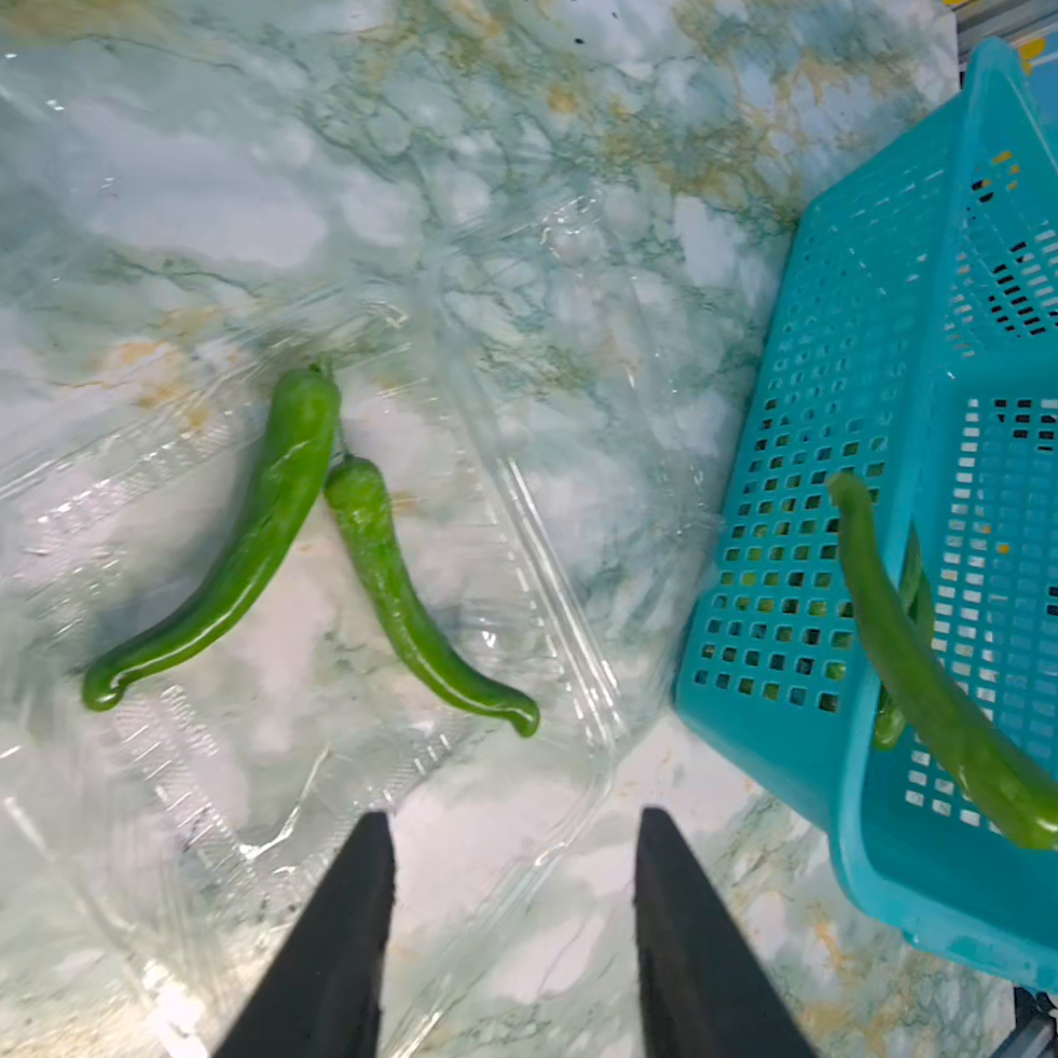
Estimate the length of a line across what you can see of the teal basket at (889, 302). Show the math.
Actual size ≈ 31.7 cm
Opposite edges: (885, 923), (946, 105)
Apparent size = √((946 - 885)² + (923 - 105)²) = 820 px
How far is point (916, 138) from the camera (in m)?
0.347
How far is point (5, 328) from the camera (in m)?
0.190
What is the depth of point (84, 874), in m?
0.194
